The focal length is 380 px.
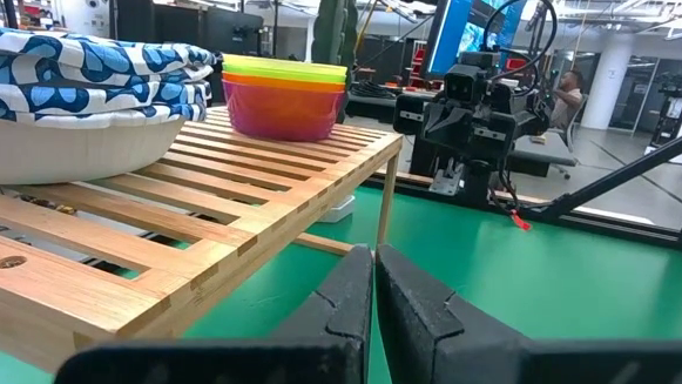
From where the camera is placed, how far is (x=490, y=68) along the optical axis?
0.606 m

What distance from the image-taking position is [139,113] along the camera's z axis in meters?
0.177

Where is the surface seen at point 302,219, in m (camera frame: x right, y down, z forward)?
(-0.022, 0.015, 0.212)

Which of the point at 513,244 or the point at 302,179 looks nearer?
the point at 302,179

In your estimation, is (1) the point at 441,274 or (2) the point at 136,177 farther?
(1) the point at 441,274

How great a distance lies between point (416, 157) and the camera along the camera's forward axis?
1204 millimetres

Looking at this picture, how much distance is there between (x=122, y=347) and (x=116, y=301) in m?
0.094

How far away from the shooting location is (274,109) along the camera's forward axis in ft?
1.070

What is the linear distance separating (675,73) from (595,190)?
16.875 feet

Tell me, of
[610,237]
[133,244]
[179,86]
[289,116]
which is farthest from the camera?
[610,237]

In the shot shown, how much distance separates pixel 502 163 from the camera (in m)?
0.716

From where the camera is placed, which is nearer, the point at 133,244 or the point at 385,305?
the point at 385,305

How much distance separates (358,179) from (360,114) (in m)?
0.953

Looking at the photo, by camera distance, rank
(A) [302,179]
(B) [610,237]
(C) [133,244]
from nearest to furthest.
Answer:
(C) [133,244]
(A) [302,179]
(B) [610,237]

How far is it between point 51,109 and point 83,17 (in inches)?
232.70

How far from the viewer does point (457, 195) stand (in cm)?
76.1

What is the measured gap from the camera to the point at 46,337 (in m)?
0.112

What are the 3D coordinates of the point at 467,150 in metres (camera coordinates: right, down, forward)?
(0.193, -0.062, 0.578)

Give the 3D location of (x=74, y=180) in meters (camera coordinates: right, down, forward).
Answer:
(-0.136, -0.006, 0.192)

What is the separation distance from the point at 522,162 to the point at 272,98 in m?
0.958

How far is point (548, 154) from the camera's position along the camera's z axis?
108.3 centimetres

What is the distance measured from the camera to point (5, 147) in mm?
165

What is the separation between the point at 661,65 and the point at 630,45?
0.404 meters
